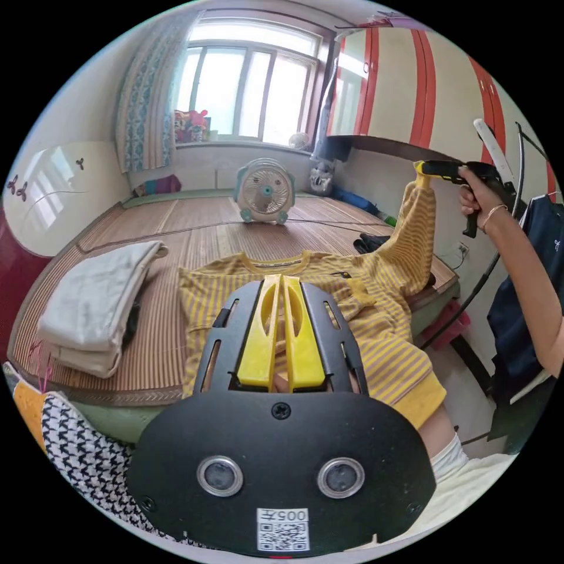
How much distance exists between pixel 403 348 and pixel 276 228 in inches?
28.51

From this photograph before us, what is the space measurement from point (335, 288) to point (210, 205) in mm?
1026

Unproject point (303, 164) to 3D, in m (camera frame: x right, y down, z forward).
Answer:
(0.224, -1.416, 1.631)

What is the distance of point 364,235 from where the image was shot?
0.724 m

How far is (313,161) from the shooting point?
5.167 feet

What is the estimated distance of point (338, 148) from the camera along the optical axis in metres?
1.371

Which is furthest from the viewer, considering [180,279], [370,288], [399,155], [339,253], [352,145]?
[352,145]

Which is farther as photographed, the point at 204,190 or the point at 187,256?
the point at 204,190

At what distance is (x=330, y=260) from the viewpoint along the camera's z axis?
0.615 m

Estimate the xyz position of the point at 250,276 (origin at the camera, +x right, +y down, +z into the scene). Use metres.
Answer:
(-0.097, -0.027, 0.470)

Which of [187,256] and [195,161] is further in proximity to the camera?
[195,161]

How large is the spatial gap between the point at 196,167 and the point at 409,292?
1932 millimetres

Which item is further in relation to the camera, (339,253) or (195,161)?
(195,161)

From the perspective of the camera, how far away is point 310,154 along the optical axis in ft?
5.152

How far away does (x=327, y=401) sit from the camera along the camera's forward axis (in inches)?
1.93

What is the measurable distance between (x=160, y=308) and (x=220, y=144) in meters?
1.713

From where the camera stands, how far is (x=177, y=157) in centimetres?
110.2

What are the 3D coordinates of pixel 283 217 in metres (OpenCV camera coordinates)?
(-0.004, -0.354, 0.818)

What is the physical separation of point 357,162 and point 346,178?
24.3 centimetres

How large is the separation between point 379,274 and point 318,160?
64.15 inches

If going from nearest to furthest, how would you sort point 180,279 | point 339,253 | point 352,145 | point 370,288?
point 180,279
point 370,288
point 339,253
point 352,145

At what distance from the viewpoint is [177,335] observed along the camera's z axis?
314 millimetres

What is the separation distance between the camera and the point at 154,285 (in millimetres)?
407
